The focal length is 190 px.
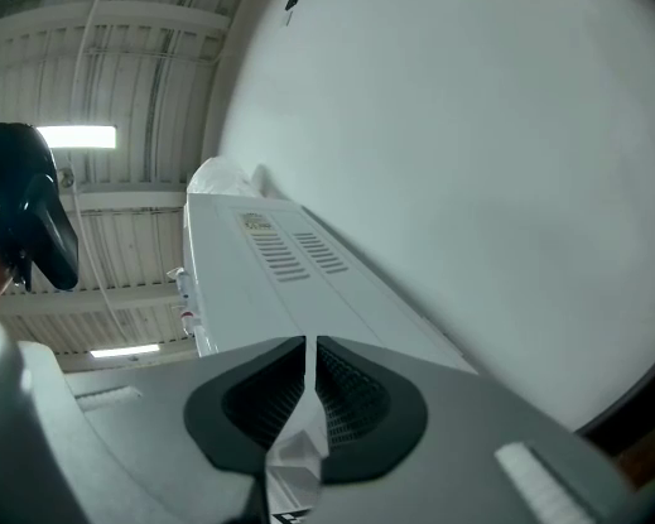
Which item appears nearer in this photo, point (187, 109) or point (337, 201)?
point (337, 201)

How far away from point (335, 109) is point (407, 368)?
508 millimetres

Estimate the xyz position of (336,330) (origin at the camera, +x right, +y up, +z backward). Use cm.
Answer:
(0.9, -6.9, -19.2)

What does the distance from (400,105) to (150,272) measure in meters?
3.342

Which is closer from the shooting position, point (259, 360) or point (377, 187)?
point (259, 360)

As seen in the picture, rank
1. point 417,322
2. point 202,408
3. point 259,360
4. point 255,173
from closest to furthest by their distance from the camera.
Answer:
1. point 202,408
2. point 259,360
3. point 417,322
4. point 255,173

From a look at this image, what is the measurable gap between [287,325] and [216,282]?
0.092 meters

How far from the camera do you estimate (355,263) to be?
1.120 ft

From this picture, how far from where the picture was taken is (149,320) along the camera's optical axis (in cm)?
248.6

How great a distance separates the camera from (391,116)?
28.5 cm

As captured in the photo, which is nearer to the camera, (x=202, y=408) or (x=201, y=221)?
(x=202, y=408)

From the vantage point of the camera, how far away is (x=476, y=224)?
8.79 inches

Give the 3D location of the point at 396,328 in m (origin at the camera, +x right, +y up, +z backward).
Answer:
(0.083, -0.080, -0.220)

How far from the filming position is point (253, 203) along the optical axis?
1.286ft

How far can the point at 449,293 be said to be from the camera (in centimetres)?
26.0

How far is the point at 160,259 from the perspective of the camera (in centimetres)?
217.7

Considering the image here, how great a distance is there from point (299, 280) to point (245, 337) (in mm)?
110

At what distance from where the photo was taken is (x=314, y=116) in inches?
16.90

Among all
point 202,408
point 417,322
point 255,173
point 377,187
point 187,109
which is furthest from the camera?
point 187,109

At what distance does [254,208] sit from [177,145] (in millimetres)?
2241

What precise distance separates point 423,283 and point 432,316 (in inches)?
2.12

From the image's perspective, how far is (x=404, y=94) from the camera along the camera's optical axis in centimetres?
25.8

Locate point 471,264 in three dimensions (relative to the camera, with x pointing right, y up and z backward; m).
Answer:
(0.199, -0.007, -0.235)
